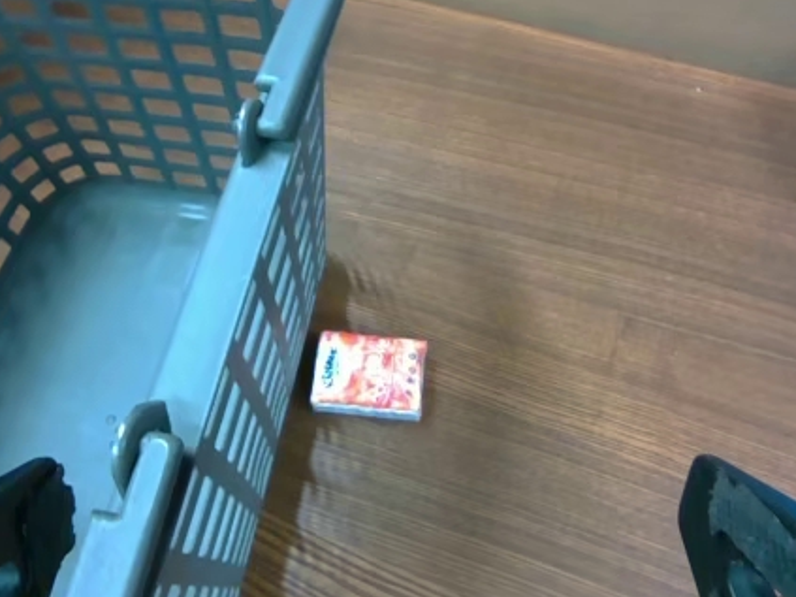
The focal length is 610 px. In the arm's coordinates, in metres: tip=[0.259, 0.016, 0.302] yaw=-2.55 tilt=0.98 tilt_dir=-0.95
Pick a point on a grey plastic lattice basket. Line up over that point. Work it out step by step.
Grey plastic lattice basket: at (47, 257)
Going straight down, the gripper lands at: (392, 591)
Offset right in the image ≈ -0.257 m
Offset up in the image ≈ 0.218 m
Image right, in the arm's axes = (cos(yaw), sin(yaw)) = (cos(-2.55), sin(-2.55)) = (-0.830, -0.558)
Image up, in the arm's axes = (-sin(yaw), cos(yaw)) = (0.558, -0.830)
Move = offset right · image right + offset up · image up = -0.257 · (-0.830, -0.558) + 0.218 · (0.558, -0.830) = (0.335, -0.038) m
Target = tip + move = (0.259, 0.016) + (0.335, -0.038) = (0.594, -0.022) m
Length of the move = √(0.335² + (-0.038)²) = 0.337 m
Lined up before moving (within 0.02 m)? 0.337 ≥ 0.02, so no
